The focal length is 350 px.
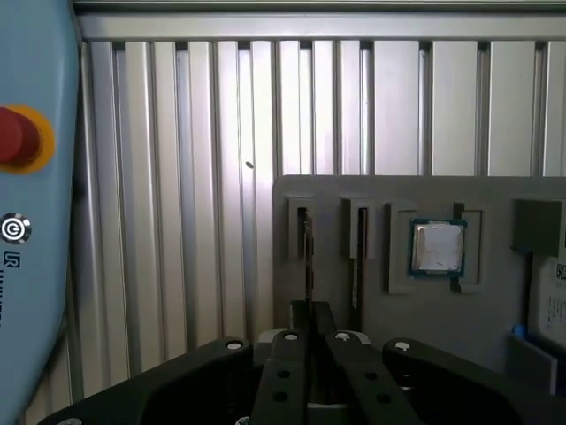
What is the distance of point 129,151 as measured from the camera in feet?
0.739

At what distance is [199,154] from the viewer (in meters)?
0.227

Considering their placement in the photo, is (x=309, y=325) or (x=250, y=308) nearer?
(x=309, y=325)

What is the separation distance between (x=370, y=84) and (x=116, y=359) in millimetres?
251

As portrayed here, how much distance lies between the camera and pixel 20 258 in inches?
7.68

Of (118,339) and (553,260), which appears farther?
(118,339)

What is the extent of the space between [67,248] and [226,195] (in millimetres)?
99

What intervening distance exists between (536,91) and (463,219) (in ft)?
0.340

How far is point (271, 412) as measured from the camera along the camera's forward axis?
0.074 metres

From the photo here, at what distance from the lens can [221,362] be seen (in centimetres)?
10.1

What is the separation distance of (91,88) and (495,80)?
26.5 cm

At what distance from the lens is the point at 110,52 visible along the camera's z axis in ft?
0.721

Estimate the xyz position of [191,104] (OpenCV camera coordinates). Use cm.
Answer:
(-5.9, -7.2, 22.4)

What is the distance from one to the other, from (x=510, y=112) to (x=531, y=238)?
0.086 metres

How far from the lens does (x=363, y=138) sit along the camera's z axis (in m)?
0.231

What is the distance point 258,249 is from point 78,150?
0.132m

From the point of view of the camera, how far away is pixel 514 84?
231 millimetres

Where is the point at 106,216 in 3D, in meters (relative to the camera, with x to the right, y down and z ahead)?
(-0.116, 0.000, 0.227)

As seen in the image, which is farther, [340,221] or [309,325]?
[340,221]

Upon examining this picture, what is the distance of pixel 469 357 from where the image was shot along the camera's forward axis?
238 millimetres

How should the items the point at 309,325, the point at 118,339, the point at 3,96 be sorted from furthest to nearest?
the point at 118,339, the point at 3,96, the point at 309,325

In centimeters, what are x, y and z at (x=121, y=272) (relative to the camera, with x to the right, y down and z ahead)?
(-10.7, 3.7, 23.0)

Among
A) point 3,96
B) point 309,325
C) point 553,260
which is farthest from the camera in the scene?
point 553,260
